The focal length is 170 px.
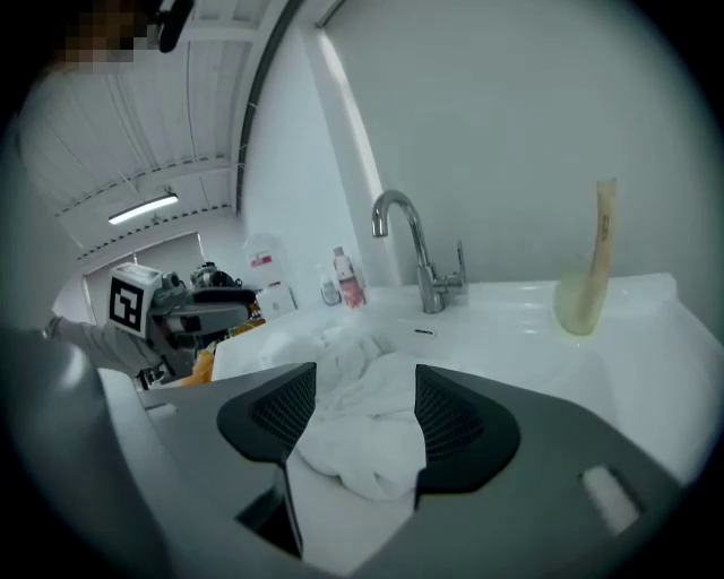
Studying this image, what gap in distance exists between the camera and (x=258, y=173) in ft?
4.19

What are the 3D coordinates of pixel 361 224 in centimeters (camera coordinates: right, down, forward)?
(-1.0, -20.7, 56.9)

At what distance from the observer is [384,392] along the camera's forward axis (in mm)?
277

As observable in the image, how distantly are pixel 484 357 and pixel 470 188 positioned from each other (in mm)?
435

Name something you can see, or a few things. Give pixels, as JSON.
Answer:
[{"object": "towel", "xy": [362, 440]}]

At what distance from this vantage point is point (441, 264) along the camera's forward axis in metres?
0.54

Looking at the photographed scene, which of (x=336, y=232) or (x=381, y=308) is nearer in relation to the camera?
(x=381, y=308)

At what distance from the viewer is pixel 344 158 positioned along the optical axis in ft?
1.74

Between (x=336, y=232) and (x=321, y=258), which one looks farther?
(x=321, y=258)

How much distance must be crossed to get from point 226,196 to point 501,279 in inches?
151.46

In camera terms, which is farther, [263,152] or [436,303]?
[263,152]

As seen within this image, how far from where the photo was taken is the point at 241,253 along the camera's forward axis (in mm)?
2945

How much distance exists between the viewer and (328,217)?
0.65m

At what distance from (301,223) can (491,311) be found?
0.89 meters

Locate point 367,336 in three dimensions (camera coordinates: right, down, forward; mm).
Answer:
(7, 127, 401)

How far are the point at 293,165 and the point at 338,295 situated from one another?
0.72 m

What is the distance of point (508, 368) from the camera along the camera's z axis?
0.18m

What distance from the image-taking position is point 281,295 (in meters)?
1.32
